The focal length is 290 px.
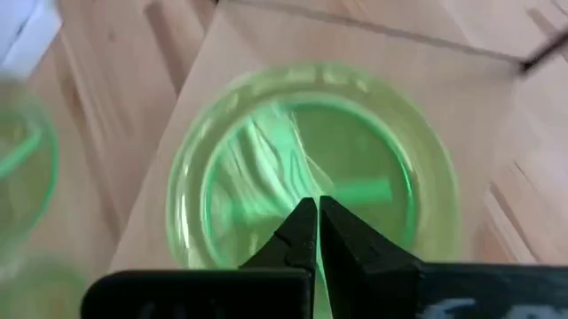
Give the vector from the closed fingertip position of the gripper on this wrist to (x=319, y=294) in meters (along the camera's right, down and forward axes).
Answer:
(0.006, 0.055, 0.048)

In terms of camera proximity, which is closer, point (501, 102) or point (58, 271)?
point (501, 102)

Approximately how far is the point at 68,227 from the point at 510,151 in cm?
35.1

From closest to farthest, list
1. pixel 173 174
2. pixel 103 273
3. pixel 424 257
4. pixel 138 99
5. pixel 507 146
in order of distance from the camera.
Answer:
pixel 424 257 → pixel 173 174 → pixel 507 146 → pixel 103 273 → pixel 138 99

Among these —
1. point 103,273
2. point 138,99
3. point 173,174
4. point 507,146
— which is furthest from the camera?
point 138,99

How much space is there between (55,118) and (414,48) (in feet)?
1.021

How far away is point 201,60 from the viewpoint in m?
0.195

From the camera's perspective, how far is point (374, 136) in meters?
0.166

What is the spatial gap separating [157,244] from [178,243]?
0.020 m

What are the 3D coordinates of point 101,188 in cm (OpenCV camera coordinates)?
(-16.2, 2.4, 24.6)

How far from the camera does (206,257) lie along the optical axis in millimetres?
166

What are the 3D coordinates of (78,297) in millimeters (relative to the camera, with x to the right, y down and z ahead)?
(-172, 112, 232)

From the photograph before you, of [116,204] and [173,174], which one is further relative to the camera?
[116,204]

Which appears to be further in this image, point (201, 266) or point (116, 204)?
point (116, 204)

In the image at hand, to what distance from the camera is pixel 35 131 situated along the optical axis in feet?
0.881

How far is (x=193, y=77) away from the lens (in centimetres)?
19.4

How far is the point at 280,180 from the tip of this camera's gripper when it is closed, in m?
0.065

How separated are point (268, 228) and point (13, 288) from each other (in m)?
0.245

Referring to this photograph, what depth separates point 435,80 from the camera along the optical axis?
0.549 feet

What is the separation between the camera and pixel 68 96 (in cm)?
26.9

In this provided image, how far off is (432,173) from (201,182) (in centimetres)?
13.2

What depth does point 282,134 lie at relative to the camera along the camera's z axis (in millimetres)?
175

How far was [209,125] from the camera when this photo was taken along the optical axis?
0.566 feet

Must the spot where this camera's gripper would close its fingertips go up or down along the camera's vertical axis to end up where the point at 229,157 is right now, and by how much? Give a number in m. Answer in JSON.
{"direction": "up", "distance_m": 0.021}

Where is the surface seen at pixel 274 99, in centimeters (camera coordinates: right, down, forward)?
(-0.9, -3.7, 17.4)

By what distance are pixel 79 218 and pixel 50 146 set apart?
0.252ft

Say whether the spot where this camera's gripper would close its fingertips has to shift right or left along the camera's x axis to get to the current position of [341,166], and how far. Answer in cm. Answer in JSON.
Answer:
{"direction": "right", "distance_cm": 1.9}
